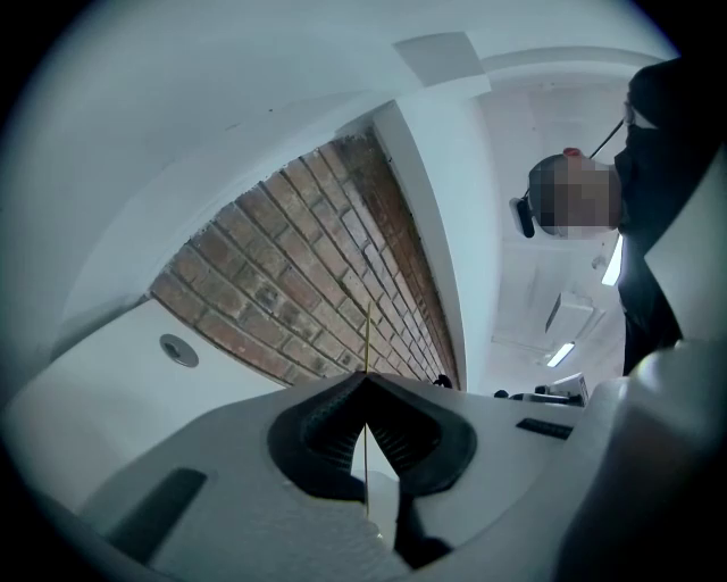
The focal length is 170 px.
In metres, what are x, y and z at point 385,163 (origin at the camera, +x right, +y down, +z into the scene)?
(0.081, -0.428, 0.508)

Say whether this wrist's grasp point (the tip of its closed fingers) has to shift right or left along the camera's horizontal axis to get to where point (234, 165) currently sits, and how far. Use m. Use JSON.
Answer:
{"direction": "left", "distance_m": 0.205}

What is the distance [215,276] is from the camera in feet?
0.879

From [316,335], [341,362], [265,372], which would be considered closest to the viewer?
[265,372]

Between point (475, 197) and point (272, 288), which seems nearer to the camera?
point (272, 288)

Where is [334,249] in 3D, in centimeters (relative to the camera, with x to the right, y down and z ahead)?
(-7.2, -10.1, 44.2)

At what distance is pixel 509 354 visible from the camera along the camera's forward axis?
314.4 centimetres

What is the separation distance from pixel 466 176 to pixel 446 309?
0.711 metres

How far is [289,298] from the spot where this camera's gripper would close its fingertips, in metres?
0.323

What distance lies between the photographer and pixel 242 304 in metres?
0.310

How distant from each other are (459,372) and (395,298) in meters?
1.658

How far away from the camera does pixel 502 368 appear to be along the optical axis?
3480 millimetres

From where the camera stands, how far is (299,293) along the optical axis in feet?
1.292

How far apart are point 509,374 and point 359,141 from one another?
5.620 m

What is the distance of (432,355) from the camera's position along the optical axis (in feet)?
3.472

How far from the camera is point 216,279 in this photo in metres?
0.270

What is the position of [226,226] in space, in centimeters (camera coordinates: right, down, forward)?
(-25.9, -11.7, 26.7)

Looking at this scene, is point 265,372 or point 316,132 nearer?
point 316,132

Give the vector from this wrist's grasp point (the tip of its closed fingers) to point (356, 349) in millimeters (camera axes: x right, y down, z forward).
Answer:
(-28, 155, 446)

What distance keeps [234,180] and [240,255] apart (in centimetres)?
14.1

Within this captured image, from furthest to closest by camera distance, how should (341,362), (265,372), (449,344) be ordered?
(449,344)
(341,362)
(265,372)

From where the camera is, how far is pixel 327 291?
44.8cm

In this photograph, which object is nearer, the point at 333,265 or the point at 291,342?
the point at 291,342

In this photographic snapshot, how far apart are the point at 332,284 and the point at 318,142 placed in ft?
1.203

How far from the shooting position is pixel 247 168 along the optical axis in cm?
22.4

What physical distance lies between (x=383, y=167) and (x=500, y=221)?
201.2cm

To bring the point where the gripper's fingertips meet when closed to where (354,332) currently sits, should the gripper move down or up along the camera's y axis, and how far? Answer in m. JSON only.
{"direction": "down", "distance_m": 0.091}
